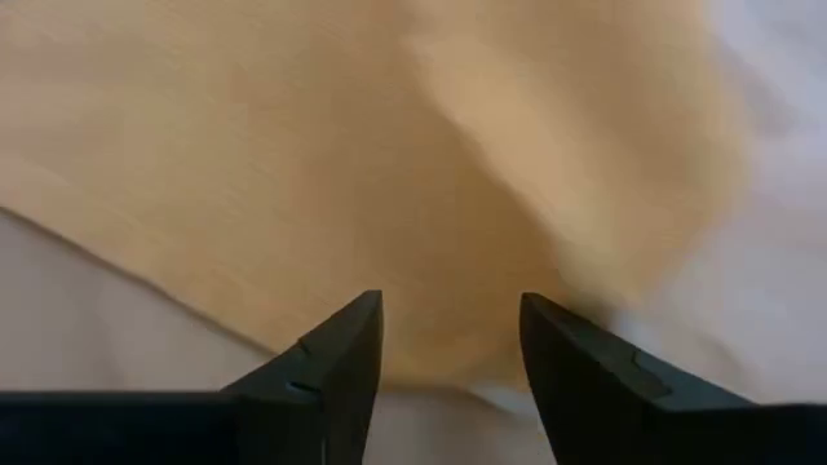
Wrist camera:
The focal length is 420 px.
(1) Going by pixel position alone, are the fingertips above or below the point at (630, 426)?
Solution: In the shot, the fingertips are above the point at (630, 426).
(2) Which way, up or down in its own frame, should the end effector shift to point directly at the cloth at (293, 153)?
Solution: Move the gripper up.
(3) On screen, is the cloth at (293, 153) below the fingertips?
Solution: No.
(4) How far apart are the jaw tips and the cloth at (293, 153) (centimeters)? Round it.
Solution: Around 8 centimeters, I'd say.
